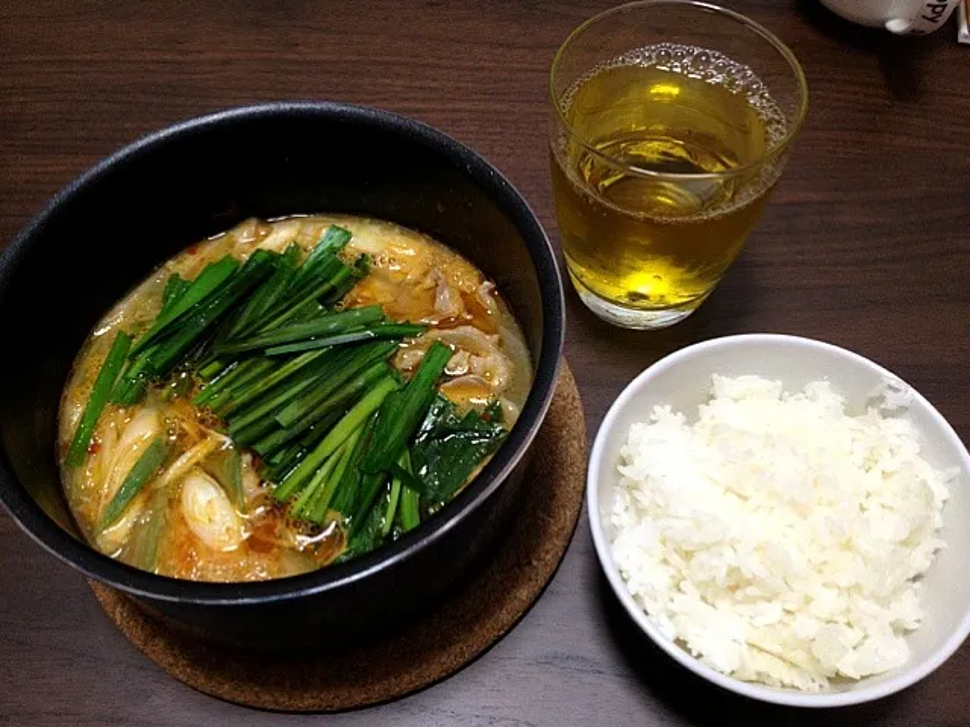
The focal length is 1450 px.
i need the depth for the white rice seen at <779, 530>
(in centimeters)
~51.8 cm
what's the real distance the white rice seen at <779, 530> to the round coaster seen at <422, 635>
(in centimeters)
~13.3 cm
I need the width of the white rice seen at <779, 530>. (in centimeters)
~11.2 cm
